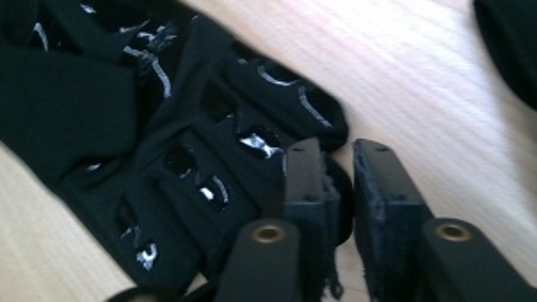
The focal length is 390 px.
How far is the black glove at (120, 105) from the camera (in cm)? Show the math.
True size ≈ 9.4 cm
Opposite edges: (44, 183), (205, 18)
Apparent size = √((205 - 44)² + (183 - 18)²) = 231 px
Distance = focal length × true size / apparent size = 390 × 9.4 / 231 = 15.9 cm
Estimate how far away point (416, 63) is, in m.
0.148
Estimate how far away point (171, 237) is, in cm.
13.3
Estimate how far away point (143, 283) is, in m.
0.132
